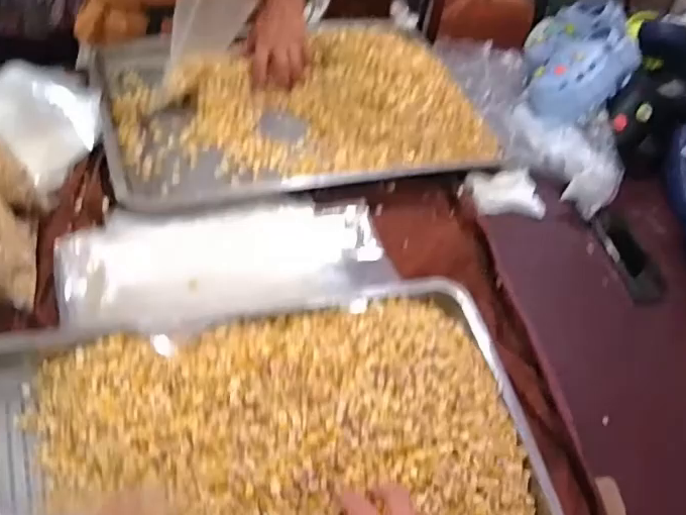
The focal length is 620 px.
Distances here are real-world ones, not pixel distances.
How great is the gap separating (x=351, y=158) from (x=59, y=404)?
519 mm

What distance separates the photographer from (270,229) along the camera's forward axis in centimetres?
75.6

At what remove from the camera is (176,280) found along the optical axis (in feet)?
2.190

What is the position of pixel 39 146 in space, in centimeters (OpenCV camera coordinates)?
(-43.1, -16.7, 81.2)

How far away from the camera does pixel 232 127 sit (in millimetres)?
888

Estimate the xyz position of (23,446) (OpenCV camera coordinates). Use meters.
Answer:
(-0.315, 0.190, 0.541)

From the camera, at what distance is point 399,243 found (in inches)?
32.52

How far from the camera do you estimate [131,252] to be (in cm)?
67.9

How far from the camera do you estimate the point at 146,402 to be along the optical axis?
1.750ft

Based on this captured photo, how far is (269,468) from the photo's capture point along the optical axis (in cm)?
50.1

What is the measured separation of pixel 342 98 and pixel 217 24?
0.222 m

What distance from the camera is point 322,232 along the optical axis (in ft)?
2.566

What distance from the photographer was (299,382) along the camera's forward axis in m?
0.558

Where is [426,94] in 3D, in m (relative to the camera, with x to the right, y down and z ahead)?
(0.129, -0.240, 0.898)
